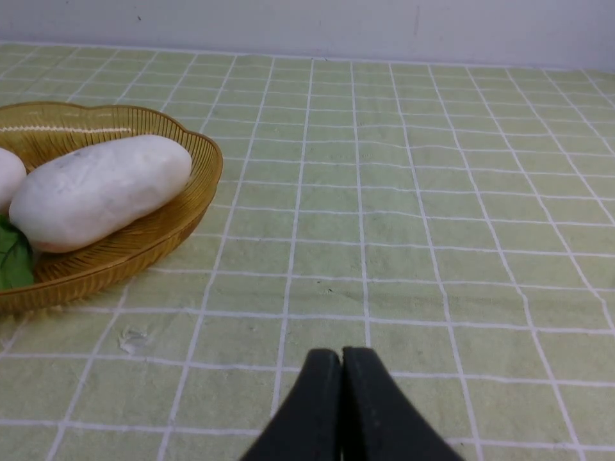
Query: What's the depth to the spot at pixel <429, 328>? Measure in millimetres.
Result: 337 mm
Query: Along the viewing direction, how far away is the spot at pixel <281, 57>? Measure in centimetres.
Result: 74.5 cm
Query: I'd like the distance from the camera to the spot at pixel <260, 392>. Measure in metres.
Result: 0.294 m
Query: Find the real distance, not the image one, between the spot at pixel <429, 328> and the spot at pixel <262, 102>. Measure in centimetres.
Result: 36.6 cm
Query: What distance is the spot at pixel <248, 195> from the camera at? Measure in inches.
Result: 18.0 in
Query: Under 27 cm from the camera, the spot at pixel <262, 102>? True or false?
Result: False
